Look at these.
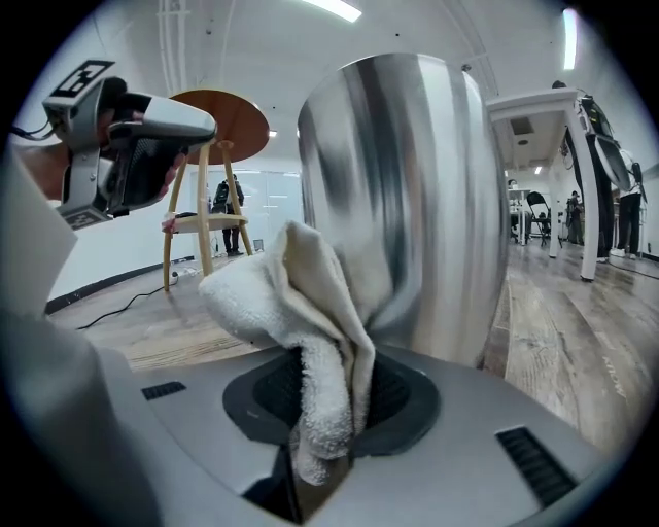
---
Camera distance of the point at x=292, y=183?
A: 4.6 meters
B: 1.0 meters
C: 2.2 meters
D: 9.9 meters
A
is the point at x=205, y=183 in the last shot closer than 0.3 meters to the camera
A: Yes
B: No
B
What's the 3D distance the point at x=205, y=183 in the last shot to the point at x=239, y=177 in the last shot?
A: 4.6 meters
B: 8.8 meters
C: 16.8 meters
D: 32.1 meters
A
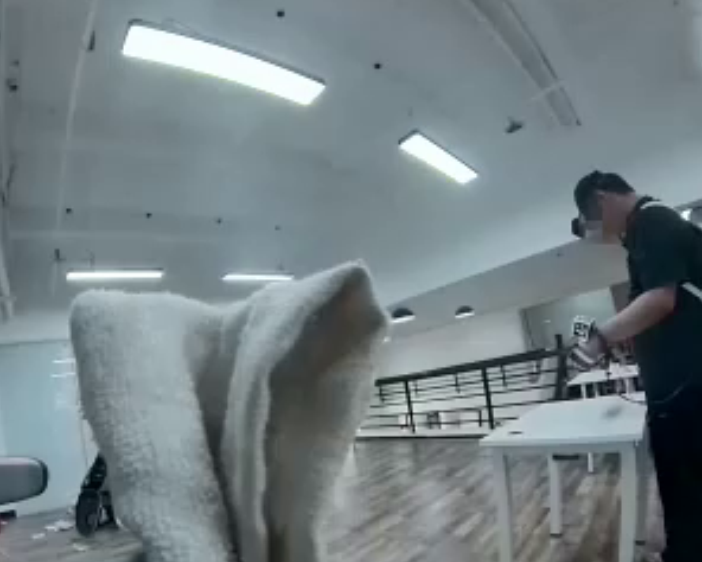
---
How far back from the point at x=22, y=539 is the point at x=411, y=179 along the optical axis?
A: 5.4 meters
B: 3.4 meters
B
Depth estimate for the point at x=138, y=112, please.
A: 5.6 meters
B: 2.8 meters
B
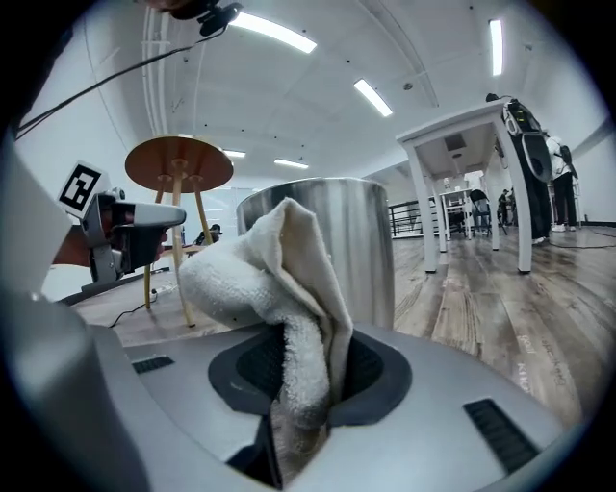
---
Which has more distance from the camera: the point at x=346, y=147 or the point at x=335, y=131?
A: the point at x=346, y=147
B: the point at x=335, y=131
A
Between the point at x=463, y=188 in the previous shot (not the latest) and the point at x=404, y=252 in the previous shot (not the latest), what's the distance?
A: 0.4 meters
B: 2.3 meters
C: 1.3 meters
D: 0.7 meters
C
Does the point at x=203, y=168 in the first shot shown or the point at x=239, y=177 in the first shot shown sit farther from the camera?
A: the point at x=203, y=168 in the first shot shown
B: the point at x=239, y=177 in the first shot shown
B
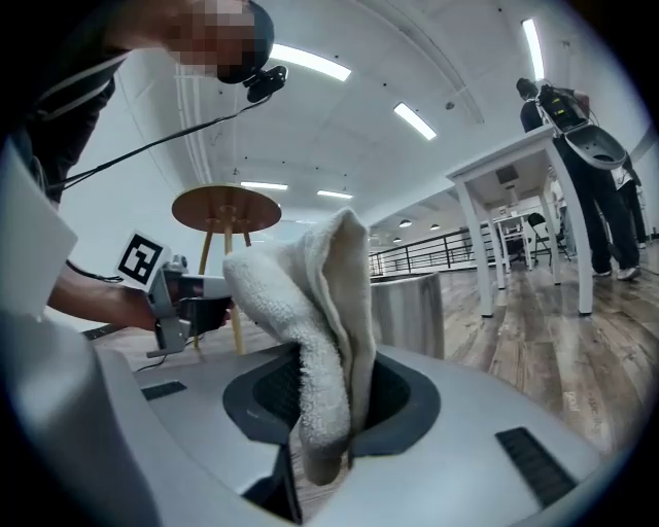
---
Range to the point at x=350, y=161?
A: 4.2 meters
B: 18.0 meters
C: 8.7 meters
A
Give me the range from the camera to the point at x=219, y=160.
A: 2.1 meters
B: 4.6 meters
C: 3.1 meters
C
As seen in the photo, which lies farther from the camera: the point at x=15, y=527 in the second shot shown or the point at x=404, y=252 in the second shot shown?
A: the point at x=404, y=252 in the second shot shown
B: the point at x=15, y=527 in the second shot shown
A
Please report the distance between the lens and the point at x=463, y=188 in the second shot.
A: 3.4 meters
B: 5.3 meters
B
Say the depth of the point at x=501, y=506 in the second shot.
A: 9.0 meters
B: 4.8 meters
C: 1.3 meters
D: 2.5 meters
C
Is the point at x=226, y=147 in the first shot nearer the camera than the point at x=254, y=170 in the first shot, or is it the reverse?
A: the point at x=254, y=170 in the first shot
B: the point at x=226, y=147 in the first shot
B
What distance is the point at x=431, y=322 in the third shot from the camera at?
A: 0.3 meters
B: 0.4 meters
A
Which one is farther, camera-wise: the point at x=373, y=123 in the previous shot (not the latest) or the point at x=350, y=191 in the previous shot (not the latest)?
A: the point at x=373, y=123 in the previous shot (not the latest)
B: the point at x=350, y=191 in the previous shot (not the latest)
A
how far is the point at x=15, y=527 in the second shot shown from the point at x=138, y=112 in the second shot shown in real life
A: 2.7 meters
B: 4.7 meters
B
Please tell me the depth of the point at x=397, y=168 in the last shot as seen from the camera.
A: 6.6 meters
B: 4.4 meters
B
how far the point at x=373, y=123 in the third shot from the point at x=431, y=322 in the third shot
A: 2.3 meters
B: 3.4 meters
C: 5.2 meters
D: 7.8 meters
C
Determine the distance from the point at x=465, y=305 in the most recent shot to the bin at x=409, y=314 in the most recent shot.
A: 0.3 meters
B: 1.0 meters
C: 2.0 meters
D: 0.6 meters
B
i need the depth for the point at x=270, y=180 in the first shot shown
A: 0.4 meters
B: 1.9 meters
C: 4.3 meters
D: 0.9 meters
C
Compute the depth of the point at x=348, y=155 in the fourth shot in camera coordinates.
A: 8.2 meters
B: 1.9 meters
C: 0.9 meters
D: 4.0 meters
D
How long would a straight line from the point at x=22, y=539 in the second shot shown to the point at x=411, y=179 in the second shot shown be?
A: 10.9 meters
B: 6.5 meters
B
